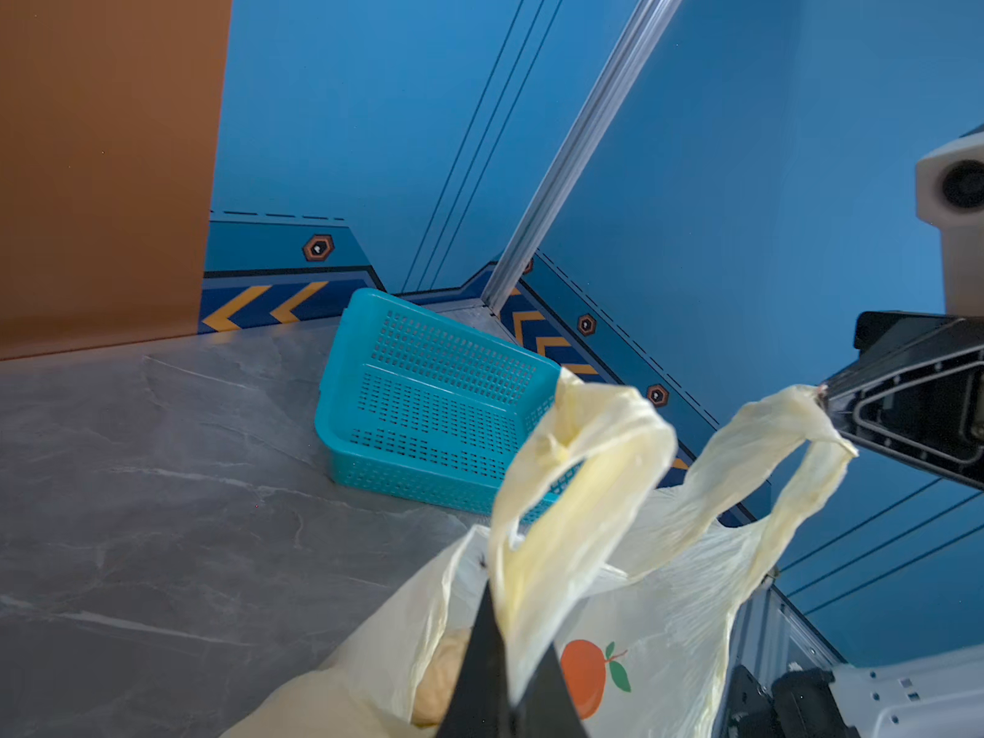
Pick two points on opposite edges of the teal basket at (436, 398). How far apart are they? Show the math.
True span ≈ 25.4 cm
Edge pixels: (393, 495), (461, 324)
Span in pixels = √((461 - 393)² + (495 - 324)²) = 184 px
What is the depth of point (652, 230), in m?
0.768
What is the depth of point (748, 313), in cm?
70.7
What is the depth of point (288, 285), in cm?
57.9
